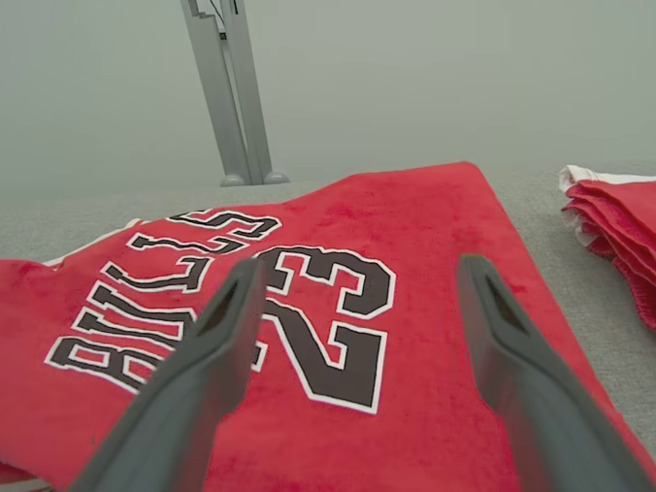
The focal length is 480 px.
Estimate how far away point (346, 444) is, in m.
0.198
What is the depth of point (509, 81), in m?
0.648
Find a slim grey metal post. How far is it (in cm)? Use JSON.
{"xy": [217, 50], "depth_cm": 63.6}
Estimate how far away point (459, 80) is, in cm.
64.8
